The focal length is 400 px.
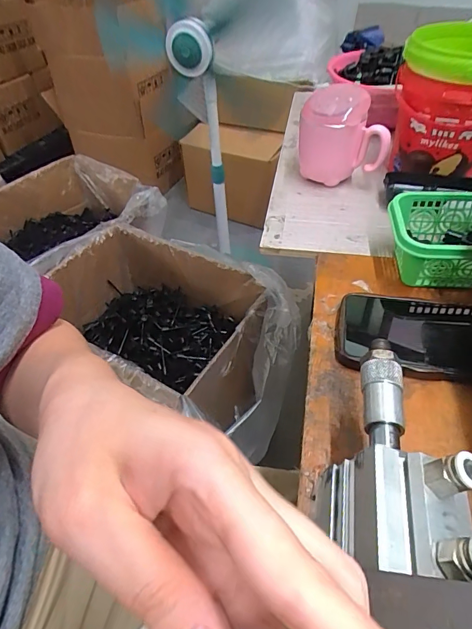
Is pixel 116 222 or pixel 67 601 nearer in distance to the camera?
pixel 67 601

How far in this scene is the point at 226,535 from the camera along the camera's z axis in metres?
0.11

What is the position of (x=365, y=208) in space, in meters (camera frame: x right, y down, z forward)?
(0.159, -0.130, 0.487)

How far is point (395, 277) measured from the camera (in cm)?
39.1

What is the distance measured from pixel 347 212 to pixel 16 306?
37.6 centimetres

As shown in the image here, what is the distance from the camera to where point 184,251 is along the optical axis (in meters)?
0.88

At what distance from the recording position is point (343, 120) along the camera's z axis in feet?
1.46

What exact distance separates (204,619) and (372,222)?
43.4cm

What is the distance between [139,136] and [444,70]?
1.54 m

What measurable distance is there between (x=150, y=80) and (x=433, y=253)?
1.61 metres

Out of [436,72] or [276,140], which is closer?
[436,72]

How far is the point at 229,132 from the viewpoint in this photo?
153.5 cm

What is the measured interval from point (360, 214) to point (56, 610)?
0.48 m

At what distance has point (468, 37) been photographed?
46.1cm

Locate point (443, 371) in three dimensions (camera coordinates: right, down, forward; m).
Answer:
(0.159, 0.044, 0.307)

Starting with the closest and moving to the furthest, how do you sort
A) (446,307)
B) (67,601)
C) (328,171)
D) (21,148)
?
(67,601) → (446,307) → (328,171) → (21,148)

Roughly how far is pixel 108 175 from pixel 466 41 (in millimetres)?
978

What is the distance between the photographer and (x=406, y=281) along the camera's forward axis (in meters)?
0.39

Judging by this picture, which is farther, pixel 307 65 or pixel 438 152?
pixel 307 65

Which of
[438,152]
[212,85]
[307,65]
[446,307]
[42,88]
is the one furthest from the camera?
[42,88]

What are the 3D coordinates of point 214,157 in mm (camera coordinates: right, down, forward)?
(-61, -450, 1141)

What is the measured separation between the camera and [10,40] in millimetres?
1881

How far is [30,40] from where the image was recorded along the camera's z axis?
1.83m
